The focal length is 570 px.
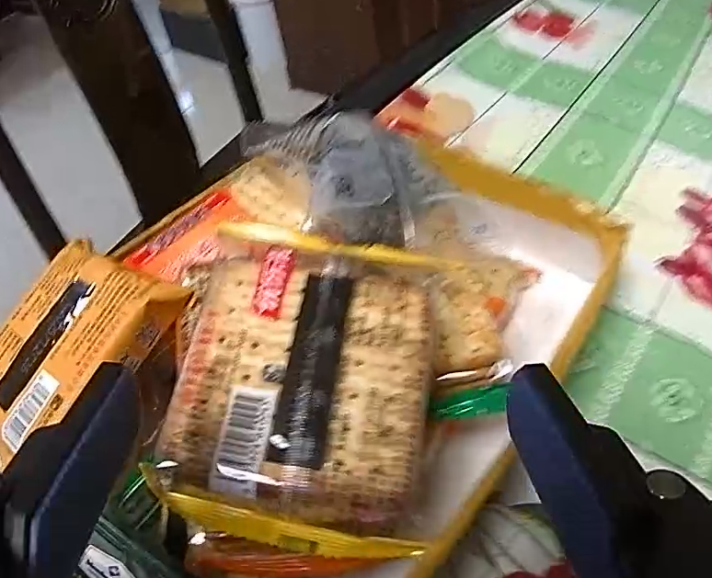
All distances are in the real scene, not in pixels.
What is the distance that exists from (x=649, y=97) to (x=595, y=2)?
0.168 meters

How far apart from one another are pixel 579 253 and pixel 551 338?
39mm

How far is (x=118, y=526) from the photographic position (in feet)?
0.459

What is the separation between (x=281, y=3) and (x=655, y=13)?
54.52 inches

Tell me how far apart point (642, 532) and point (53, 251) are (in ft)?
2.068

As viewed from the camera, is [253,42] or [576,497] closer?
[576,497]

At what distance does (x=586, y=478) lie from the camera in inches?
3.21

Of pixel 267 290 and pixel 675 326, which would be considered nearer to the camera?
pixel 267 290

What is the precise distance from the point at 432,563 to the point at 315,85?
1745mm

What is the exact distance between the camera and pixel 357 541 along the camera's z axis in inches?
5.43

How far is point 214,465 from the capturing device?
13.6 centimetres

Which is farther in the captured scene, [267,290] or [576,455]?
[267,290]

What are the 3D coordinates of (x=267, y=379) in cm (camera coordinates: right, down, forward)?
(-2.3, 2.5, 14.9)

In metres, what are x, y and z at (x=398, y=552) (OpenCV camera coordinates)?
(0.012, 0.072, 0.143)

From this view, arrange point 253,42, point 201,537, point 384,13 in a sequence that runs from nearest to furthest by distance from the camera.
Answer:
point 201,537 < point 384,13 < point 253,42

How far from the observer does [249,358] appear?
0.502ft

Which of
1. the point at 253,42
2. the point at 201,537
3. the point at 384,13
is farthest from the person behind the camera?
the point at 253,42

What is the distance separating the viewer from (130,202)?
1.547 m

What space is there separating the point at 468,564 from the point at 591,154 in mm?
234

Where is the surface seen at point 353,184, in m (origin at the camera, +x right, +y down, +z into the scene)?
(-0.001, -0.037, 0.198)

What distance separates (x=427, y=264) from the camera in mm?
185

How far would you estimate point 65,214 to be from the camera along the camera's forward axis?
157.0 centimetres

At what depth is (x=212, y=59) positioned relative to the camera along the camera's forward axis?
2.033 meters
